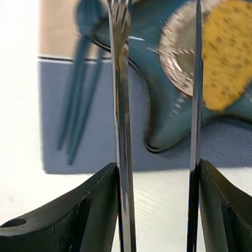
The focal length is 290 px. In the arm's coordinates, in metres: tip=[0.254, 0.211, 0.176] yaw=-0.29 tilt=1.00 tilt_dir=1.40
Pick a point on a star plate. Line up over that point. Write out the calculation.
Star plate: pixel (156, 125)
Going straight down, the gripper lands at: (193, 165)
Gap right in the image ~ -0.031 m
Gap up in the image ~ 0.039 m
Image right, in the arm's axes = (cos(yaw), sin(yaw)) = (cos(-0.29), sin(-0.29)) = (0.958, -0.286)
Image up, in the arm's axes = (-sin(yaw), cos(yaw)) = (0.286, 0.958)
Move = gap right * image right + gap up * image up = -0.031 * (0.958, -0.286) + 0.039 * (0.286, 0.958) = (-0.019, 0.046) m
Goal = tip + move = (0.254, 0.211) + (-0.019, 0.046) = (0.235, 0.257) m
Length of the move = sqrt((-0.019)**2 + 0.046**2) = 0.050 m
Lined up to begin with (within 0.02 m)? 0.050 >= 0.02, so no
